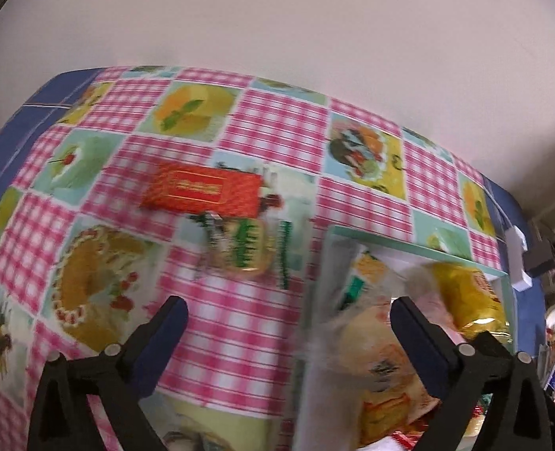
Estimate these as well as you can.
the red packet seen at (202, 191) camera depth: 22.1cm
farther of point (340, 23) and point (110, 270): point (340, 23)
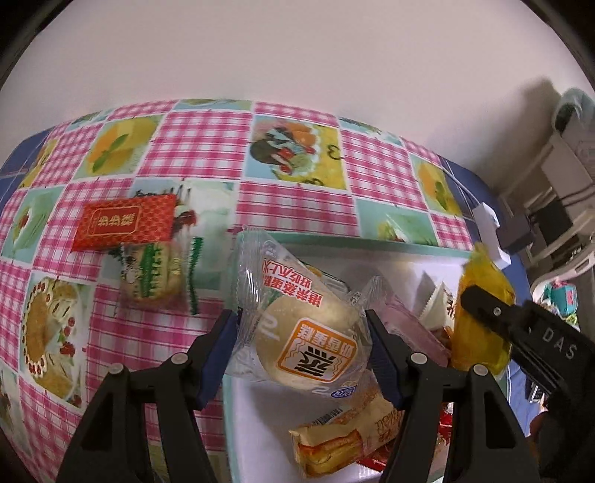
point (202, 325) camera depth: 15.5cm
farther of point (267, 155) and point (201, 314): point (267, 155)
